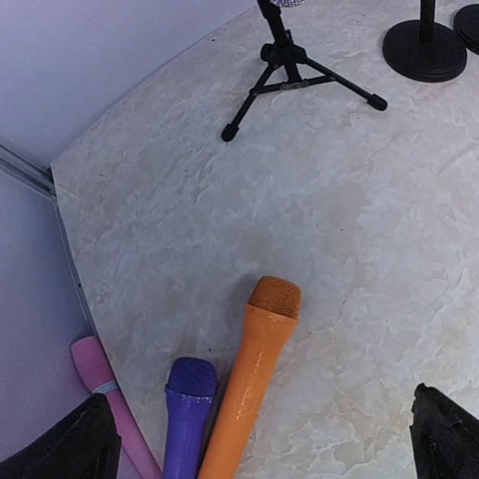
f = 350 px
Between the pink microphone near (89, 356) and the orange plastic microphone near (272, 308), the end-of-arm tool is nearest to the orange plastic microphone.
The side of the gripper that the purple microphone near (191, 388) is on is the left.
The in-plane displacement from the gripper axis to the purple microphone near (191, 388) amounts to 0.060 m to the left and 0.155 m down.
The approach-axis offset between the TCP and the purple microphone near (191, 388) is 0.138 m.
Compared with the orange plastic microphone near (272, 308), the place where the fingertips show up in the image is lower.
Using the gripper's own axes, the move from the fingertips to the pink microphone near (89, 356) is 0.197 m to the left, 0.193 m down and 0.204 m forward.
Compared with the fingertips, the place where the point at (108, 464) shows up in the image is lower.
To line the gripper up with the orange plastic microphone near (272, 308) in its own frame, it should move 0.011 m to the right and 0.089 m down.
